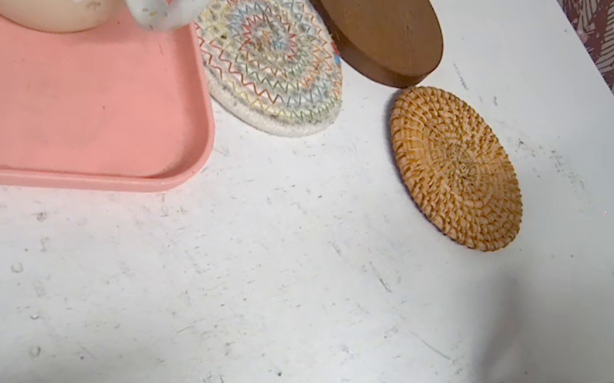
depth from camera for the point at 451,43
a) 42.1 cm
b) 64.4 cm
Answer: a
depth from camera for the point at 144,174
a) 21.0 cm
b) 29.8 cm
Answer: a
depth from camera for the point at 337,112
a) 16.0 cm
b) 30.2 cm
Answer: b
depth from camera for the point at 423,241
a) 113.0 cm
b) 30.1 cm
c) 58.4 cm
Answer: b
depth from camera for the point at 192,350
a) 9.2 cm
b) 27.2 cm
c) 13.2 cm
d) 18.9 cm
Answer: d
